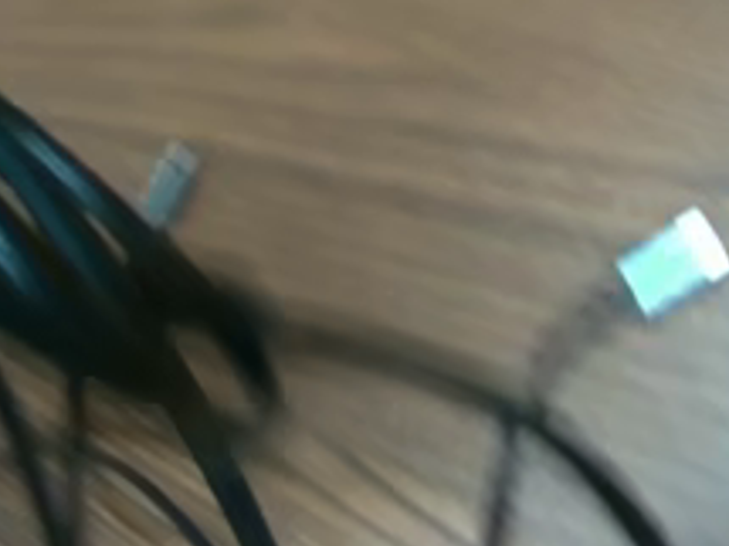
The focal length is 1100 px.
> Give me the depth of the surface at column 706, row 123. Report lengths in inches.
12.7
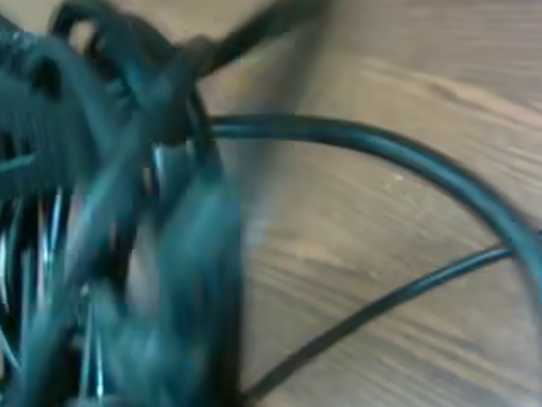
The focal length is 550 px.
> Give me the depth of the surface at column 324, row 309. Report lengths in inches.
18.2
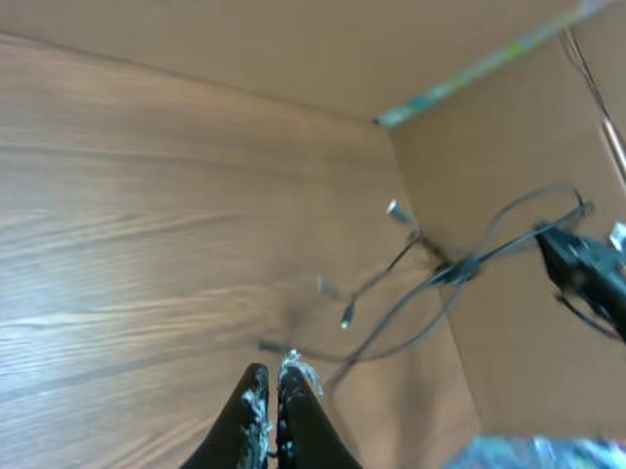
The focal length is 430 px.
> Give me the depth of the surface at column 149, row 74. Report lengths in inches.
26.2
